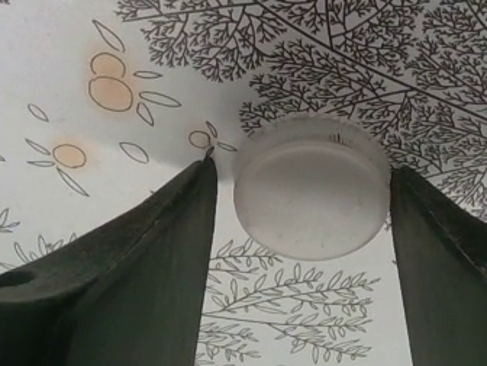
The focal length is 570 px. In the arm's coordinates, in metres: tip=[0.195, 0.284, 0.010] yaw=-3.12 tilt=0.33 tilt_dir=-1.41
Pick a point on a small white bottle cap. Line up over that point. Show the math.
Small white bottle cap: pixel (313, 186)
Where the gripper would land: (302, 175)
Offset right in the image ≈ 0.004 m
Offset up in the image ≈ 0.004 m
Image right, in the arm's axes = (cos(yaw), sin(yaw)) = (cos(-3.12), sin(-3.12)) = (-1.000, -0.022)
Image up, in the arm's axes = (-sin(yaw), cos(yaw)) = (0.022, -1.000)
Move = offset right × image right + offset up × image up = 0.004 × (-1.000, -0.022) + 0.004 × (0.022, -1.000) = (-0.004, -0.004) m
Target = tip + move = (0.195, 0.284) + (-0.004, -0.004) = (0.191, 0.280) m
Length of the move = √((-0.004)² + (-0.004)²) = 0.006 m
Already lined up (within 0.02 m)? 0.006 < 0.02, so yes
